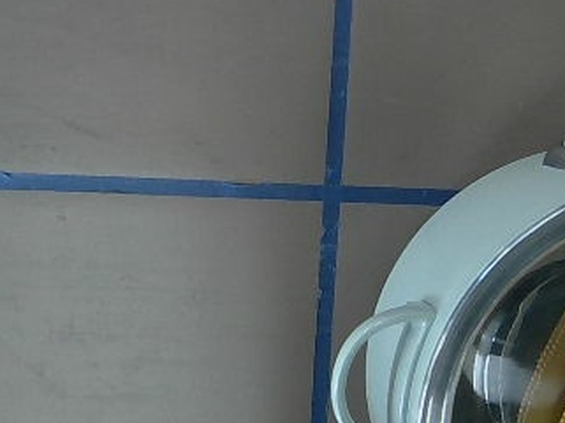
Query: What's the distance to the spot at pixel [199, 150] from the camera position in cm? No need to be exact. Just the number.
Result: 47
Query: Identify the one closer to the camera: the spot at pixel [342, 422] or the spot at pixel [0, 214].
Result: spot at pixel [342, 422]
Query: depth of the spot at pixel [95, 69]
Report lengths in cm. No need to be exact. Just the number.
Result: 46
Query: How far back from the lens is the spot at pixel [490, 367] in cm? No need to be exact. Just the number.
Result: 46
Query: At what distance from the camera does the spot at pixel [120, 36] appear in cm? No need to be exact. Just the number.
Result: 46
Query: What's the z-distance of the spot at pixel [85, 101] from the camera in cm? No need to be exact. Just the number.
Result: 46
